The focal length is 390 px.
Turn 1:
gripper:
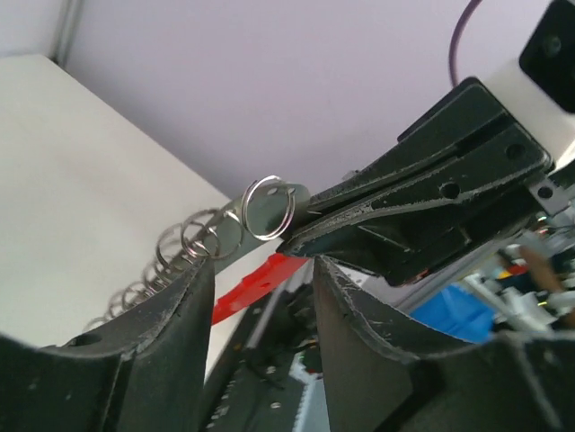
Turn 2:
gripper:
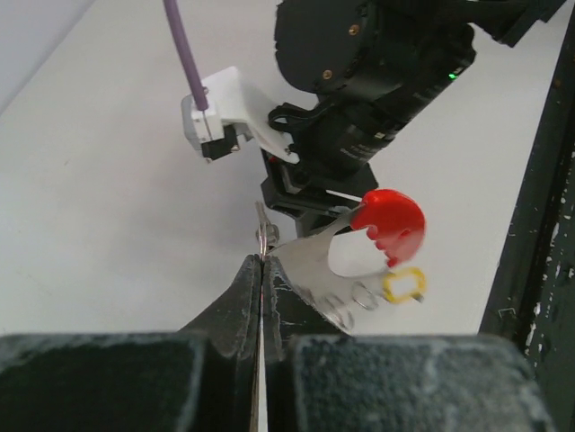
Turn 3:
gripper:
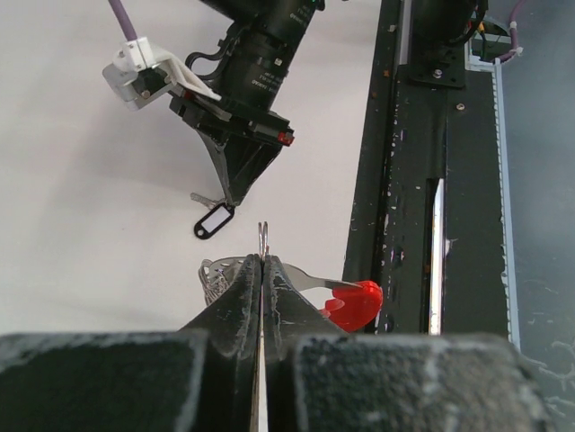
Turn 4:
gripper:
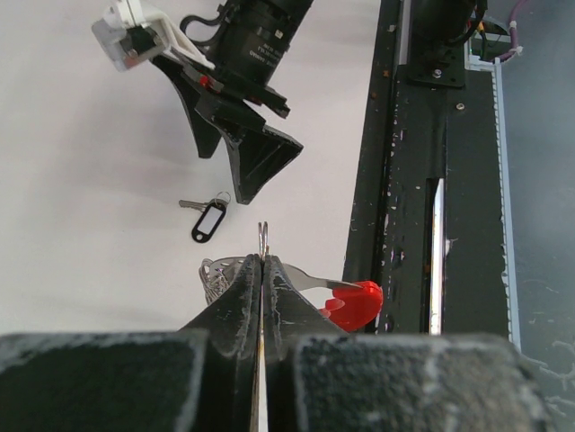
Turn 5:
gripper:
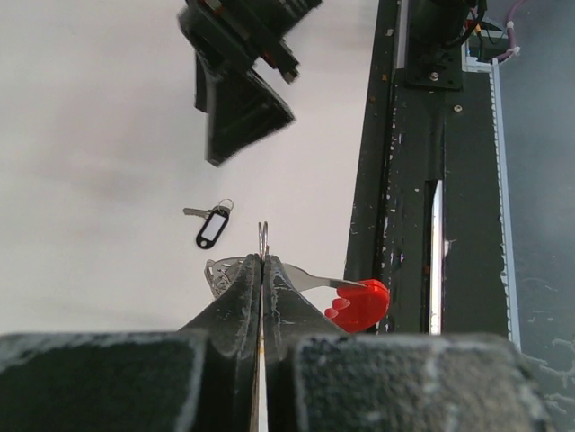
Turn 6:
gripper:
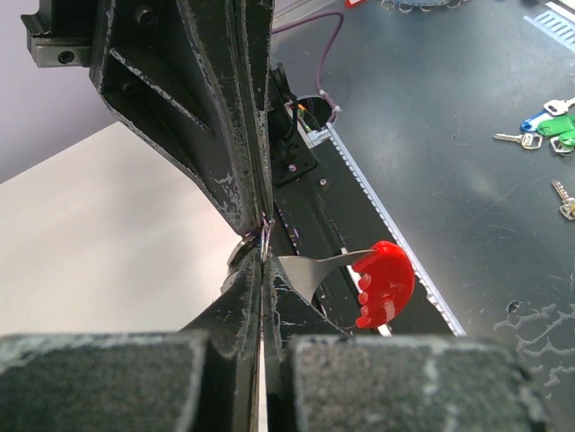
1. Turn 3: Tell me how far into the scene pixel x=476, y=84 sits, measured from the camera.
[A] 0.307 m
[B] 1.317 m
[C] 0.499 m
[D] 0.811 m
C
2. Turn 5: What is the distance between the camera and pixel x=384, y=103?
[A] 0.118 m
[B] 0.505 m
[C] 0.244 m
B
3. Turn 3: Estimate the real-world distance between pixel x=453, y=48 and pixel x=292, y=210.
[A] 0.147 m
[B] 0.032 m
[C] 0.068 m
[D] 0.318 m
D
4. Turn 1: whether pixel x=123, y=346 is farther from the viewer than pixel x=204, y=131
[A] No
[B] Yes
A
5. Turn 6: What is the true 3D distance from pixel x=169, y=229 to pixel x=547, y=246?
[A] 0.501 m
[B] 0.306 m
A
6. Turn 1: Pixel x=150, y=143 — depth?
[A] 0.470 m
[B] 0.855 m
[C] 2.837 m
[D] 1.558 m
B
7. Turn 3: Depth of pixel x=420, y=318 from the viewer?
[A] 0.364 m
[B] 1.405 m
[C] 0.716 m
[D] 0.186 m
A
